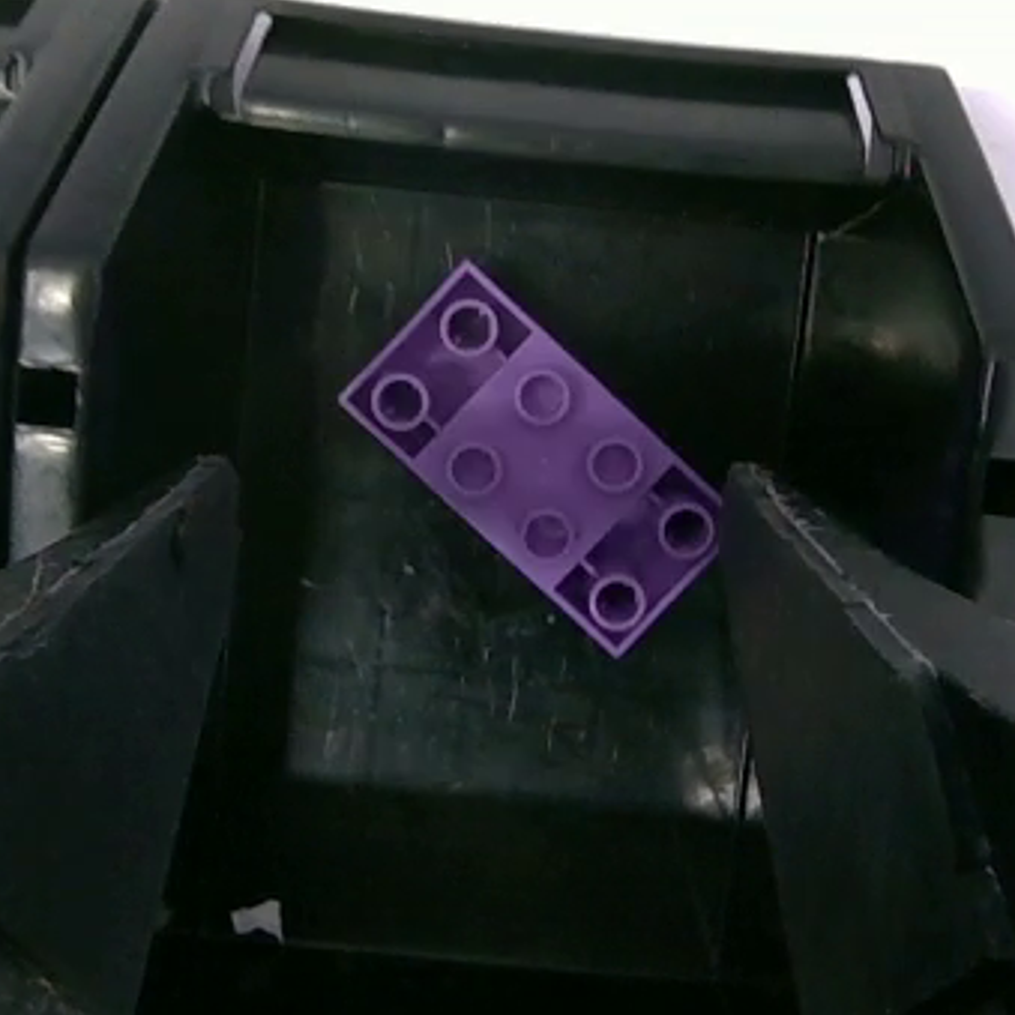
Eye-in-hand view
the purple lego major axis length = 6.2 centimetres.
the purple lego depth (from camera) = 19.1 centimetres.
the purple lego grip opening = 3.1 centimetres.
